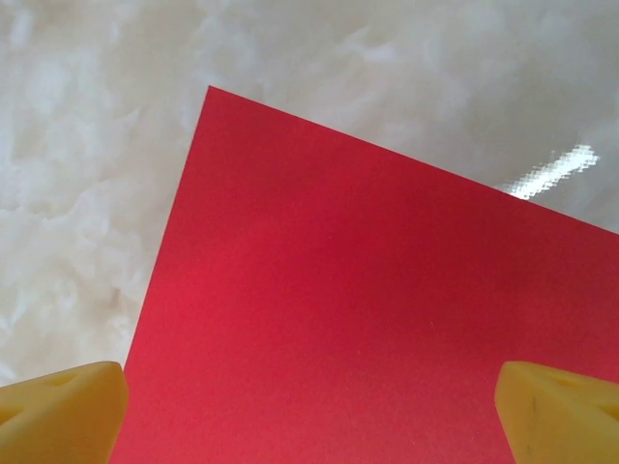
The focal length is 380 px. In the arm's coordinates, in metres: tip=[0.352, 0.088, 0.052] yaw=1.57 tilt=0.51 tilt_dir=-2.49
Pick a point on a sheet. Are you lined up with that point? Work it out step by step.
Sheet: at (368, 319)
Spot straight below the gripper: (350, 330)
Gap right in the image ~ 0.007 m
Gap up in the image ~ 0.005 m
Image right, in the arm's axes = (cos(yaw), sin(yaw)) = (cos(1.57), sin(1.57)) = (0.001, 1.000)
Image up, in the arm's axes = (-sin(yaw), cos(yaw)) = (-1.000, 0.001)
Move = gap right * image right + gap up * image up = 0.007 * (0.001, 1.000) + 0.005 * (-1.000, 0.001) = (-0.005, 0.007) m
Goal = tip + move = (0.352, 0.088) + (-0.005, 0.007) = (0.347, 0.095) m
Length of the move = sqrt((-0.005)**2 + 0.007**2) = 0.009 m
Lined up (within 0.02 m)? 0.009 < 0.02, so yes
